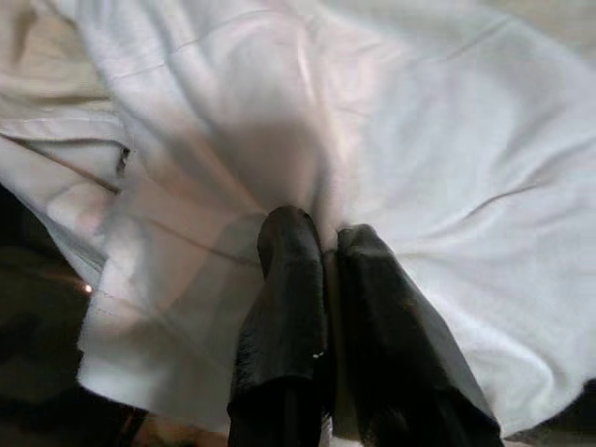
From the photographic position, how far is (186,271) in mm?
100

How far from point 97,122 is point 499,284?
14.5cm

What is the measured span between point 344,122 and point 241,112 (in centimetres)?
3.0

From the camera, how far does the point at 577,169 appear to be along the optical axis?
114 mm

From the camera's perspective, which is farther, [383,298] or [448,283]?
[448,283]

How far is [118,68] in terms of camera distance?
0.119m

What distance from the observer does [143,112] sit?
0.115 metres

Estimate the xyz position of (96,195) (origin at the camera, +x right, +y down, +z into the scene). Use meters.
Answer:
(-0.067, -0.008, 0.125)

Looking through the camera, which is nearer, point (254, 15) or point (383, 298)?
point (383, 298)

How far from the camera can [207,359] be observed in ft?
0.312

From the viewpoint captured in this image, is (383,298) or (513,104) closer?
(383,298)

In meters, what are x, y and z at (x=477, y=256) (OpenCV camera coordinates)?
(0.052, 0.011, 0.109)

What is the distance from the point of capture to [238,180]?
108 mm

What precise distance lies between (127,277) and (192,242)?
1.9 cm

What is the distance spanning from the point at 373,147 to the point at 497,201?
0.041 meters

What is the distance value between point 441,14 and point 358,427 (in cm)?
12.3

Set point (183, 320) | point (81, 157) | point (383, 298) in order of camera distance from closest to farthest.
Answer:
1. point (383, 298)
2. point (183, 320)
3. point (81, 157)

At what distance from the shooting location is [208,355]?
9.5cm

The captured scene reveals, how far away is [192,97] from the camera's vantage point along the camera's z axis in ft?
0.366

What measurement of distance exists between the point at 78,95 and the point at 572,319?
0.601 ft

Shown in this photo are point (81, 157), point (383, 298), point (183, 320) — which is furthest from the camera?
point (81, 157)

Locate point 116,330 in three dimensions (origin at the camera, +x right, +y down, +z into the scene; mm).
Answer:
(-46, 29, 96)

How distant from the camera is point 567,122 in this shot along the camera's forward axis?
0.115 metres
